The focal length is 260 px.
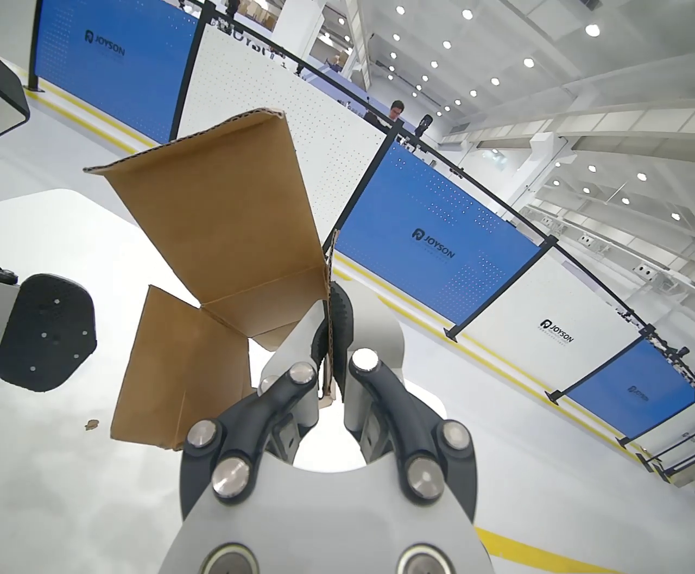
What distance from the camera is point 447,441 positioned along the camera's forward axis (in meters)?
0.067

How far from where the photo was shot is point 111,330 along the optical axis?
0.370 metres

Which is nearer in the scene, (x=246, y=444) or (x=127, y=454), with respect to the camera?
(x=246, y=444)

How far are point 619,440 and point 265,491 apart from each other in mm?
4079

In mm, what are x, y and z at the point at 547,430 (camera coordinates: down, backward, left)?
(1148, -1968, -1629)

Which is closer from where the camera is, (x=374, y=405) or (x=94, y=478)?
(x=374, y=405)

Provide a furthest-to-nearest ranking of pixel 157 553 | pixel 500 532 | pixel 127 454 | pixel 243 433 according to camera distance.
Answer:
pixel 500 532 > pixel 127 454 > pixel 157 553 > pixel 243 433

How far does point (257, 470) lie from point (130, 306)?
47.2 centimetres

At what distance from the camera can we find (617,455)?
2.207 m

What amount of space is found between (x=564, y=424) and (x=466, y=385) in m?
1.147

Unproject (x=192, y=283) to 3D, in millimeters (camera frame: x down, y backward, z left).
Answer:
(0, -151, 85)

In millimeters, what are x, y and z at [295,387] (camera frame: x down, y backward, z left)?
(32, -81, 14)

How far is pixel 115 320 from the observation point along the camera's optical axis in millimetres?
384

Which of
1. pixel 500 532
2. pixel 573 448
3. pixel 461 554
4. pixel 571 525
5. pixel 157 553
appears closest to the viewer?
pixel 461 554

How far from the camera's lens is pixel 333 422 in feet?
1.442

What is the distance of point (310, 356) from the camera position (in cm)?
9.7

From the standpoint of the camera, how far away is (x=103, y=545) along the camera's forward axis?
217 mm

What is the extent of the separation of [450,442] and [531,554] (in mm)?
1859

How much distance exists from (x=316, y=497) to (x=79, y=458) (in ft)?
1.180

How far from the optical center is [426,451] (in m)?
0.064

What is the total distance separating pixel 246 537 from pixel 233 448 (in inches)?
0.72

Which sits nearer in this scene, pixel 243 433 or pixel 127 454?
pixel 243 433

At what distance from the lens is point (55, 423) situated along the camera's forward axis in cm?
26.4
